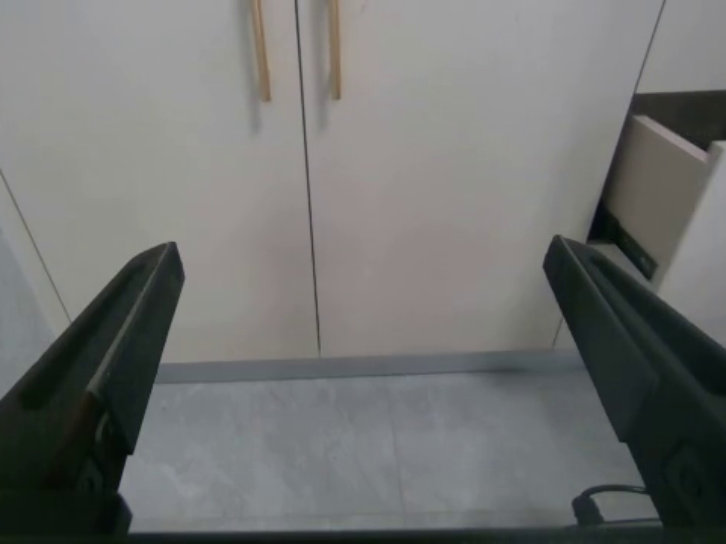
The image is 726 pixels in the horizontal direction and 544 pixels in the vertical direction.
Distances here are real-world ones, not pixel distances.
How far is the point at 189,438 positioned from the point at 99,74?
58.7 cm

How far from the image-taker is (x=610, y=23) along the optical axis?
1.831 ft

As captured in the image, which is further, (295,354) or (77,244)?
(295,354)

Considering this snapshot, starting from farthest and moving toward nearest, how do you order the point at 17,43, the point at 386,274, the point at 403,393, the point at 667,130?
the point at 403,393 > the point at 386,274 > the point at 667,130 > the point at 17,43

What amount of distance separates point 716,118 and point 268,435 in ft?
2.608

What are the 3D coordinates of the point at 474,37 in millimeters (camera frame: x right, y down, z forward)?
(120, -255, 552)

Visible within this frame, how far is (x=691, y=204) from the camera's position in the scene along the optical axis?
1.794ft

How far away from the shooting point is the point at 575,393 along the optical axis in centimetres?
93.0

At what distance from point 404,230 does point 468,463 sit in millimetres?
414

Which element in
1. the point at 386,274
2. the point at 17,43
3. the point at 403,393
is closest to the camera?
the point at 17,43

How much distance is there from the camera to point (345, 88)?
0.573 metres

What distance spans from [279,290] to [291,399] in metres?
0.249

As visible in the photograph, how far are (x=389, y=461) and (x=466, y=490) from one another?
129mm

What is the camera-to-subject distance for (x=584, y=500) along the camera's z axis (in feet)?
2.499

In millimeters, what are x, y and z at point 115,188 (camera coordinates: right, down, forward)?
(-317, -108, 621)

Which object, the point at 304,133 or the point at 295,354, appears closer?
the point at 304,133

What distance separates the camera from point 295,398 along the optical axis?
0.896m

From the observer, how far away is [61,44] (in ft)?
1.691

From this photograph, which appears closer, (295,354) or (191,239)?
(191,239)

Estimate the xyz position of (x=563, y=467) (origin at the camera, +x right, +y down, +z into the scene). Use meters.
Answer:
(0.328, 0.322, 0.835)

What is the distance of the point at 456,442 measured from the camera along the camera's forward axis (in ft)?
2.814

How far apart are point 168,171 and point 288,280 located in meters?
0.228

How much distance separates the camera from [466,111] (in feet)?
1.979
